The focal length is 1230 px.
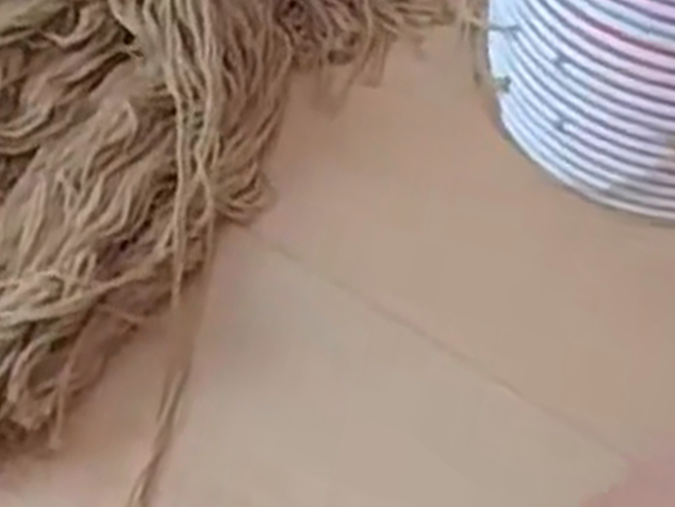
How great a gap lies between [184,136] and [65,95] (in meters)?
0.06

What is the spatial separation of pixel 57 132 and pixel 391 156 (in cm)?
14.7

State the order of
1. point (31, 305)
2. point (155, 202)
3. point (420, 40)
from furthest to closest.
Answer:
1. point (420, 40)
2. point (155, 202)
3. point (31, 305)

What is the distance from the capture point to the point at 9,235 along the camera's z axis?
1.642 ft

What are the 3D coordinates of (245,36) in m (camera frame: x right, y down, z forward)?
(-0.041, -0.096, 0.543)

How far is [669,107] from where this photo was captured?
485 millimetres

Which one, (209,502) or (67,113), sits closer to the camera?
(209,502)

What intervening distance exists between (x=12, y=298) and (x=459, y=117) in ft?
0.72

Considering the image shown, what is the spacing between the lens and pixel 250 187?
0.53 metres

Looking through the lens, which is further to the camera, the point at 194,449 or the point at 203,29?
the point at 203,29

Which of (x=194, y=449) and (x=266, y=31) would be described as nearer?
(x=194, y=449)

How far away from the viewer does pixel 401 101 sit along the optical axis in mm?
562

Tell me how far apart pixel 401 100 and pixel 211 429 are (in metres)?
0.18

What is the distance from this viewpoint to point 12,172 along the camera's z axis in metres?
0.52

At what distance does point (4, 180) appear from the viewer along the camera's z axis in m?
0.52

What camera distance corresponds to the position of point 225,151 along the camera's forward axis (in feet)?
1.72

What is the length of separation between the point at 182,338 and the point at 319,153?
0.11 m

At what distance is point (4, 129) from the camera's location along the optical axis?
0.52 metres

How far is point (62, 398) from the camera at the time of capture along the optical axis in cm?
46.2

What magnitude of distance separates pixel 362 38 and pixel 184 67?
0.330 feet

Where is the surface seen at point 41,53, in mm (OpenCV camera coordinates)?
(-128, -87, 522)

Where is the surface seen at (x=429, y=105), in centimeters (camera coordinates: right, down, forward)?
(4.1, -6.7, 56.1)

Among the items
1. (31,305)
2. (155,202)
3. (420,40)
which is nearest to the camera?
(31,305)
